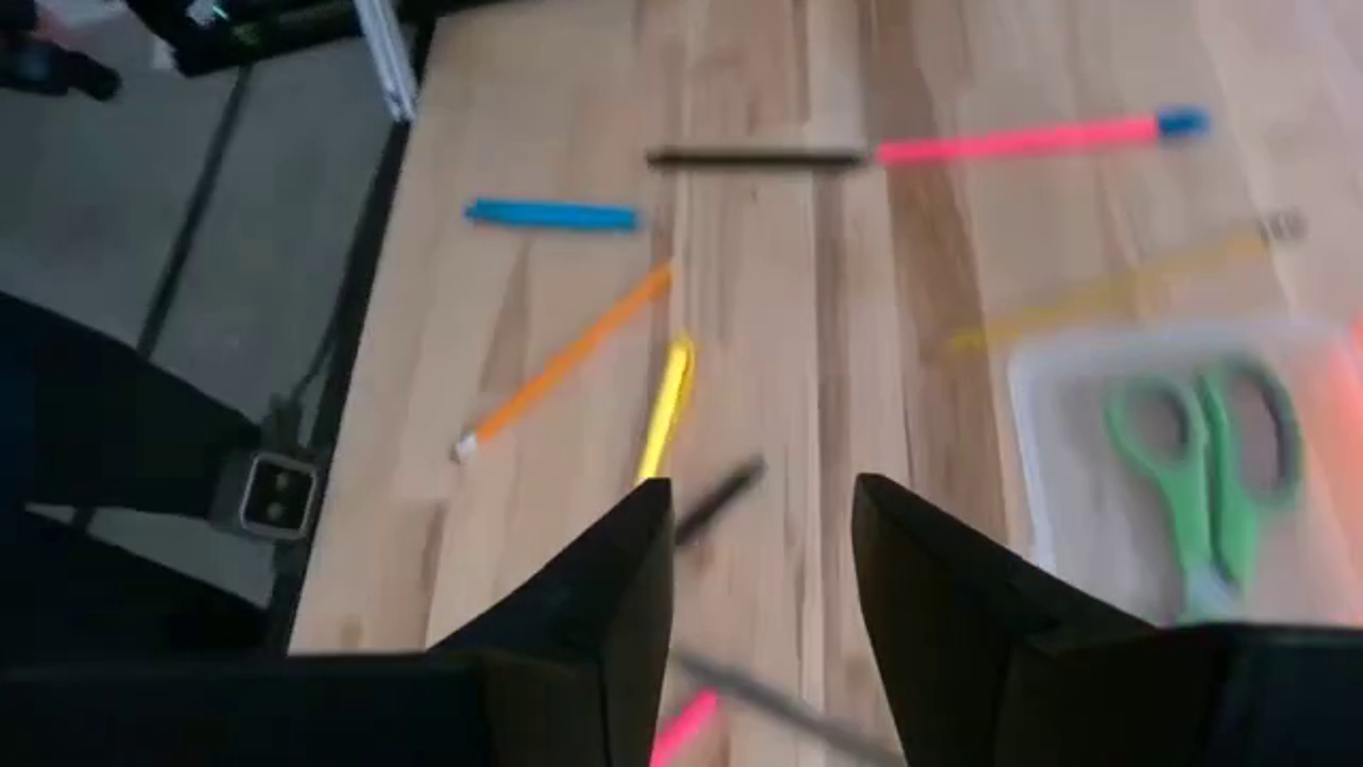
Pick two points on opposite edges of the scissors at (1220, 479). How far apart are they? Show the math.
Actual size ~ 6.4 cm
Opposite edges: (1164, 501), (1303, 447)
Apparent size = sqrt((1303 - 1164)**2 + (501 - 447)**2) = 149 px
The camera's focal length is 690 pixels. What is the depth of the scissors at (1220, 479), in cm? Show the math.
Distance = focal length * actual size / apparent size = 690 * 6.4 / 149 = 29.6 cm
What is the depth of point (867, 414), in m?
0.361
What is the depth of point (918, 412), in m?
0.354
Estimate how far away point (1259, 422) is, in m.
0.303
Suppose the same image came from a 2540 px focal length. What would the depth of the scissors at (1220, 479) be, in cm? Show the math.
Distance = focal length * actual size / apparent size = 2540 * 6.4 / 149 = 109.1 cm
